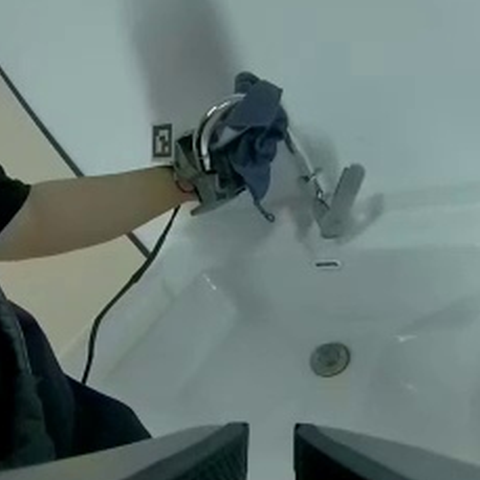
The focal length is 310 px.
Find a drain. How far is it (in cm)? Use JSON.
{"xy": [332, 361], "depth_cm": 49.8}
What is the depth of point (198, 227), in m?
0.810
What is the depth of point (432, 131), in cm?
39.1
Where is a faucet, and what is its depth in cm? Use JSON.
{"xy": [332, 208], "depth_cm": 42.9}
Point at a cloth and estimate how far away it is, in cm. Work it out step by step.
Location: (252, 128)
Opposite edges: (212, 140), (275, 149)
Size in pixels = sqrt((275 - 212)^2 + (149 - 140)^2) = 64 px
Actual size: about 8.8 cm
Depth = focal length * actual size / size in pixels = 310 * 8.8 / 64 = 42.6 cm
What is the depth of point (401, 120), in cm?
40.4
